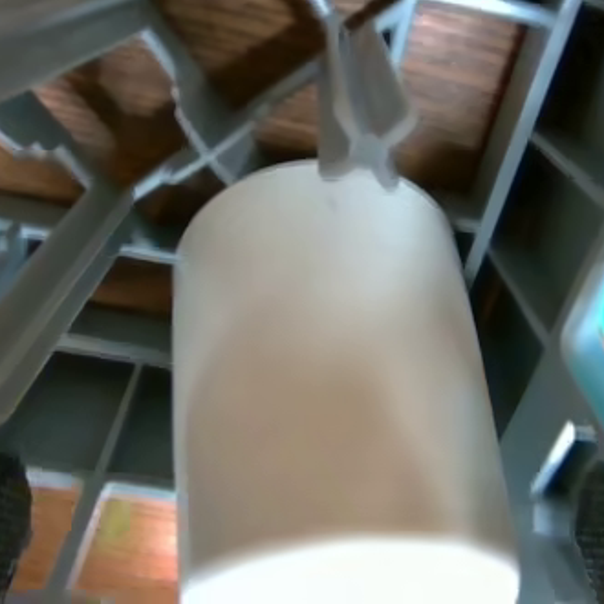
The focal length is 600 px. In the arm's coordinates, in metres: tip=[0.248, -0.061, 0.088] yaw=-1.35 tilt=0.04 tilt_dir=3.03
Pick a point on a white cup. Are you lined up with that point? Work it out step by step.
White cup: at (334, 366)
Where the gripper would land: (301, 487)
Offset right in the picture ≈ 0.005 m
Offset up in the picture ≈ 0.013 m
Picture right, in the arm's axes = (cos(yaw), sin(yaw)) = (cos(-1.35), sin(-1.35)) = (0.219, -0.976)
Picture up, in the arm's axes = (-sin(yaw), cos(yaw)) = (0.976, 0.219)
Move = offset right × picture right + offset up × picture up = 0.005 × (0.219, -0.976) + 0.013 × (0.976, 0.219) = (0.014, -0.002) m
Target = tip + move = (0.248, -0.061) + (0.014, -0.002) = (0.262, -0.063) m
Distance to move = √(0.014² + (-0.002)²) = 0.014 m
Lined up (within 0.02 m)? 0.014 < 0.02, so yes
